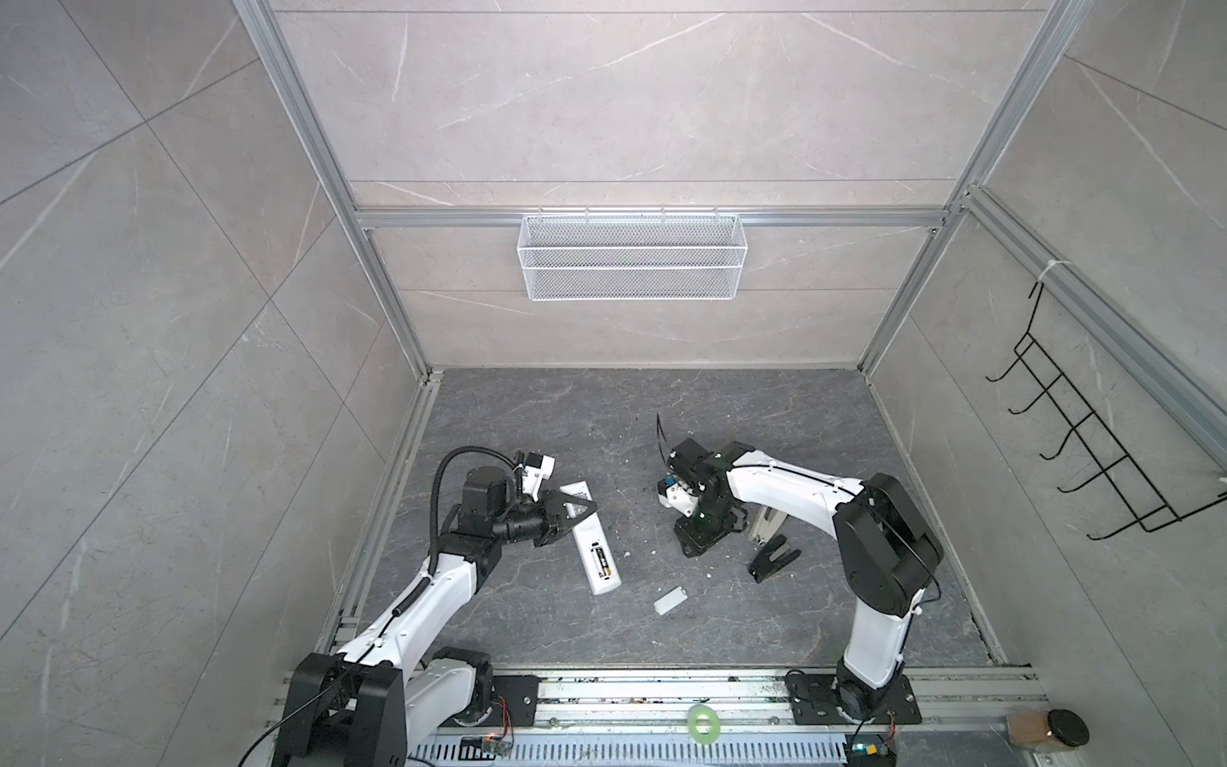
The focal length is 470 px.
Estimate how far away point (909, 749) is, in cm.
71.1
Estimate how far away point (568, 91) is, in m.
0.772
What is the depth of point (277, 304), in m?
0.748
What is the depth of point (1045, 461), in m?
0.730
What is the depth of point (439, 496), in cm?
65.5
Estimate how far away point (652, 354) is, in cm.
123.0
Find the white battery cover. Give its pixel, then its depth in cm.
(668, 601), 85.2 cm
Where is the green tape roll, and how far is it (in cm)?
(703, 709), 74.8 cm
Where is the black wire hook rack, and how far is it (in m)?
(1116, 469), 0.645 m
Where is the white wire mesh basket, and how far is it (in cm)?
(604, 265), 95.2 cm
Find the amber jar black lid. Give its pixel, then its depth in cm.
(1042, 731), 66.7 cm
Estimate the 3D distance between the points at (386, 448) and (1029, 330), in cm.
130.3
